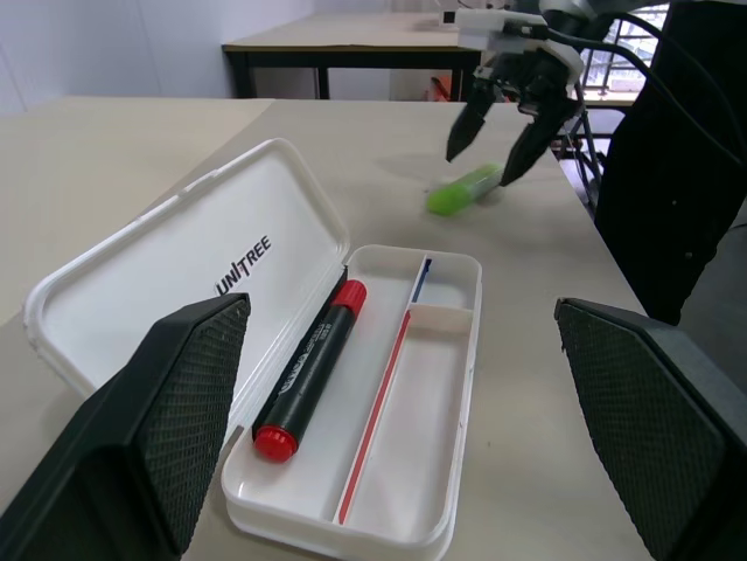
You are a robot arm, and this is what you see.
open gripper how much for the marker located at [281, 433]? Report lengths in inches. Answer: 0.7 inches
